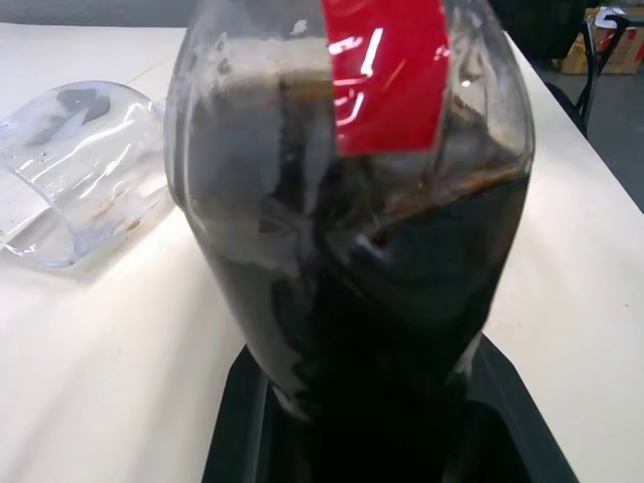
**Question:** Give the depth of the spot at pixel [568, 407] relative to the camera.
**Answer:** 12.6 centimetres.

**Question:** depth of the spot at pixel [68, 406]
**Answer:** 13.4 centimetres.

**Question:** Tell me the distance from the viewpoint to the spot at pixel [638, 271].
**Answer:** 17.1 centimetres.

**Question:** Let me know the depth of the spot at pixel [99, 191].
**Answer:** 17.2 centimetres.

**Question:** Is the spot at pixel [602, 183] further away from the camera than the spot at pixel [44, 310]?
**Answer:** Yes.

